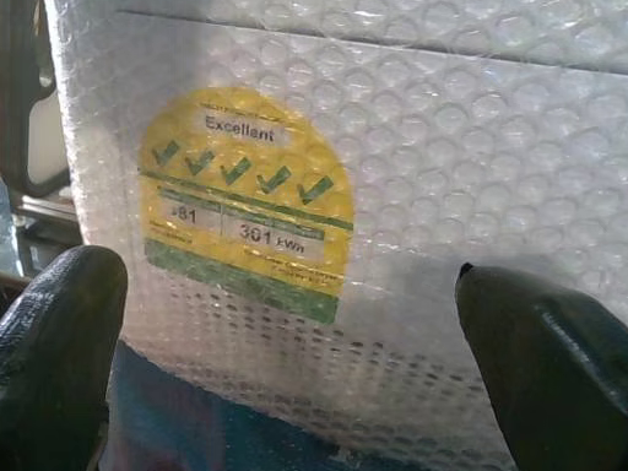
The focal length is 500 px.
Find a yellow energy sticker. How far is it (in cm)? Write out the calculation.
Pixel: (245, 206)
Edges: (139, 154), (352, 229)
Apparent span = sqrt((352 - 139)^2 + (229 - 154)^2) = 226 px
Actual span: about 8.3 cm
Distance = focal length * actual span / apparent span = 500 * 8.3 / 226 = 18.4 cm
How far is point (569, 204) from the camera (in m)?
0.132
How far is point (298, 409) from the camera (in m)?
0.239
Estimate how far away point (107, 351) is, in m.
0.086
